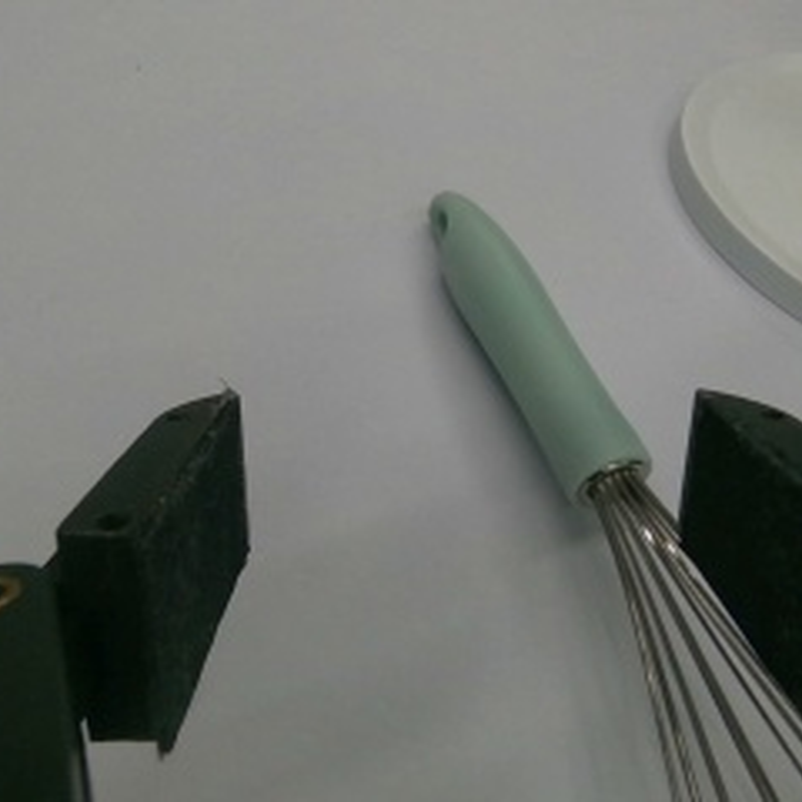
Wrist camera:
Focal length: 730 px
Q1. If this photo were turned upside down, which would then appear higher in it: the mint-green handle or the whisk? Answer in JSON.
A1. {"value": "the whisk"}

Q2. In the camera's view, should the gripper head left or right to get from the whisk to the mint-green handle? Answer in JSON.
A2. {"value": "left"}

Q3. Suppose someone rolled the mint-green handle directly at the whisk. Would it head toward the right or left of the photo? Answer in JSON.
A3. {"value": "right"}

Q4. Rotate this image 180 degrees: would the whisk then appear lower than the mint-green handle? Answer in JSON.
A4. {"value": "no"}

